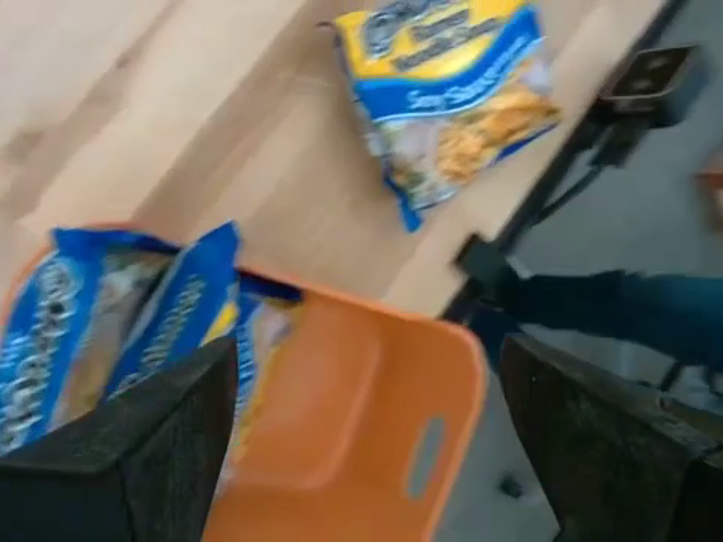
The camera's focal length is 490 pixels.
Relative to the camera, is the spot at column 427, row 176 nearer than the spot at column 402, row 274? Yes.
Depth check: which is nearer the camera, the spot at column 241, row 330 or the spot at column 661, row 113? the spot at column 241, row 330
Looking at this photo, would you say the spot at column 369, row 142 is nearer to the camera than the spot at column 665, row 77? Yes.
